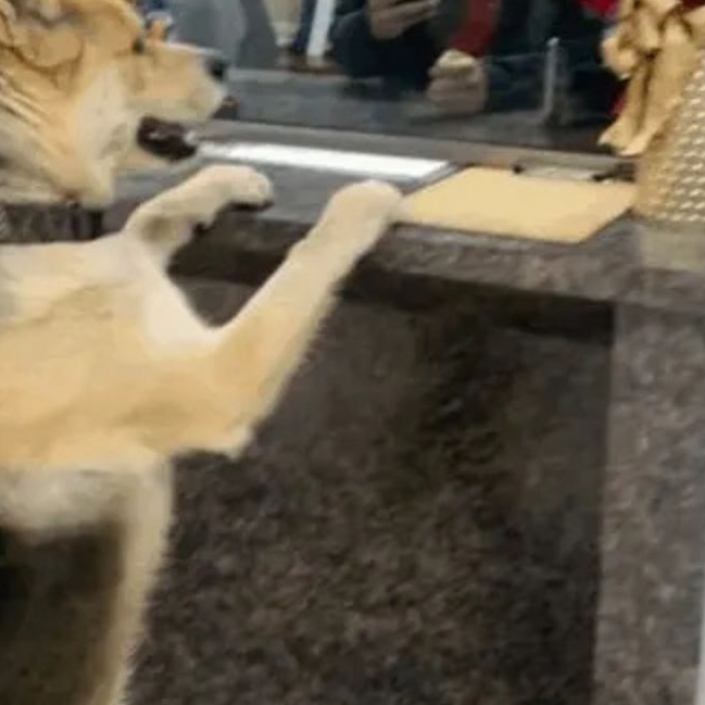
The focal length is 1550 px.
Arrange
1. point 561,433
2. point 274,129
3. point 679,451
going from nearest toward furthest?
point 679,451 → point 561,433 → point 274,129

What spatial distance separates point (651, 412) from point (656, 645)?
246mm

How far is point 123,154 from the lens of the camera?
66.0 inches

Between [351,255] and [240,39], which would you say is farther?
[240,39]

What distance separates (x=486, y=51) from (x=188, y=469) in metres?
0.68

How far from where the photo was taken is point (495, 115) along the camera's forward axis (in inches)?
80.5

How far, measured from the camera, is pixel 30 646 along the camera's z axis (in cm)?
158

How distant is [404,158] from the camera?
2.03 meters

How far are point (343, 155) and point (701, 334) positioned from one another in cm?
69

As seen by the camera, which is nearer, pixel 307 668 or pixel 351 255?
pixel 351 255

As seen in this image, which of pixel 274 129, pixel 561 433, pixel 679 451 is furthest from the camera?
pixel 274 129

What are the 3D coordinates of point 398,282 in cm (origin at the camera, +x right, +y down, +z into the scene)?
(5, -8, 184)

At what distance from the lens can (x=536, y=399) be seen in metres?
1.83

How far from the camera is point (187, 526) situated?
2107 mm

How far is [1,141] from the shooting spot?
5.12 feet

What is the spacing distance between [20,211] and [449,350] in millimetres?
565

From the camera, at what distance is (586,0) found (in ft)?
5.27

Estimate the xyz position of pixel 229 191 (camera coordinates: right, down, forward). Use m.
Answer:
(-0.14, -0.18, 1.72)

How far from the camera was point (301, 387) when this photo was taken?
1.98 metres

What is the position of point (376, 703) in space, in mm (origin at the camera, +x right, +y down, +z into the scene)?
(31, 460, 2030)

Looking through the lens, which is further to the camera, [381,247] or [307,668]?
[307,668]

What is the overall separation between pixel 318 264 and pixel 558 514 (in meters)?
0.48

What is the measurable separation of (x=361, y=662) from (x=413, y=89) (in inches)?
30.2
